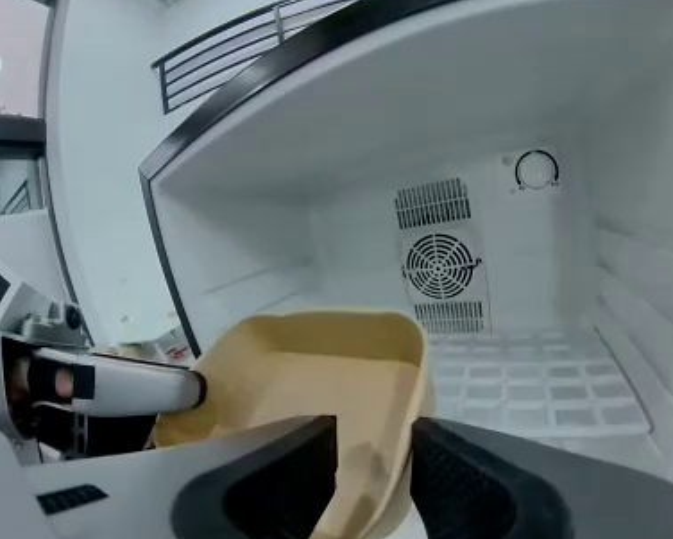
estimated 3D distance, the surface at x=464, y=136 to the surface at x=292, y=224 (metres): 0.236
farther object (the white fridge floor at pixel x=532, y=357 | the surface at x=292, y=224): surface at x=292, y=224
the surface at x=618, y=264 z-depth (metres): 0.155
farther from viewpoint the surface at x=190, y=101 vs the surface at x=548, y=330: surface at x=190, y=101
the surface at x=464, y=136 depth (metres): 0.248
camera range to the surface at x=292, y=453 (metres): 0.074
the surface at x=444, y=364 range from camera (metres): 0.255
